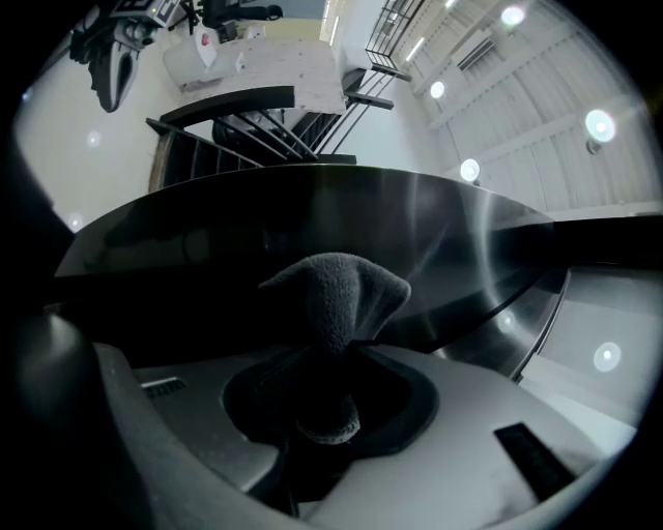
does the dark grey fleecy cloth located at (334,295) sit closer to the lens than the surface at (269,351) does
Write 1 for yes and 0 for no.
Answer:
0
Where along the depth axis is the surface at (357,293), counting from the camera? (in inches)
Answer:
The depth is 4.1 in.
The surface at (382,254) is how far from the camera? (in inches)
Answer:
Close to 5.5 in.
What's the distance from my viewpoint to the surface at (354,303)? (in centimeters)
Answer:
The depth is 10.0 cm.
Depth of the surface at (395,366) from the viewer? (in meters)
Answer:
It's 0.061 m away.
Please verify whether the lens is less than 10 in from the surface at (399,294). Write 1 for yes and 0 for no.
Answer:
1
